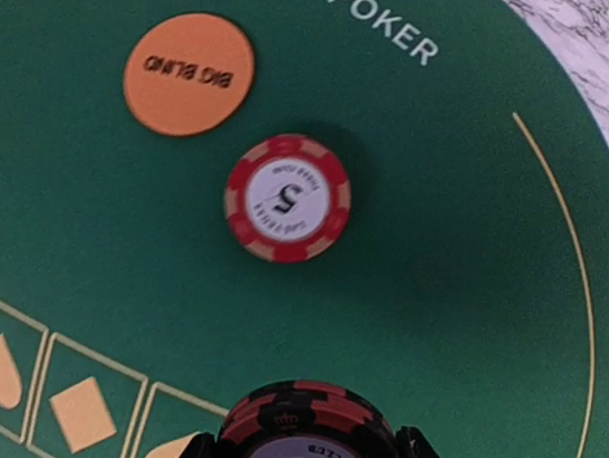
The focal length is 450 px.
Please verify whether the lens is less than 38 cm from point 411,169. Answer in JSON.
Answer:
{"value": true}
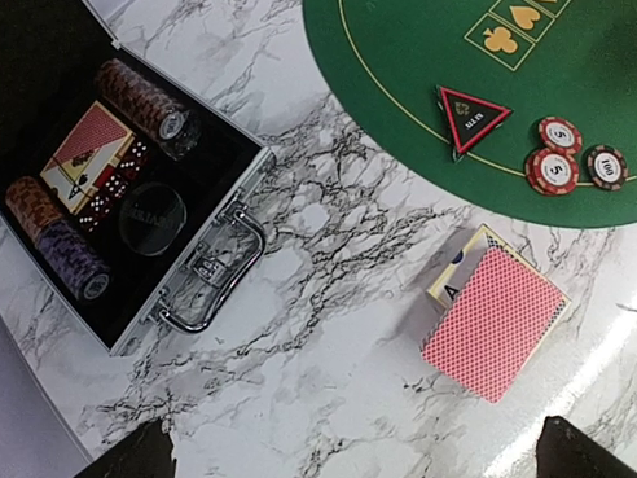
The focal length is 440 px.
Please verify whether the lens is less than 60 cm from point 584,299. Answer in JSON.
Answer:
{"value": true}
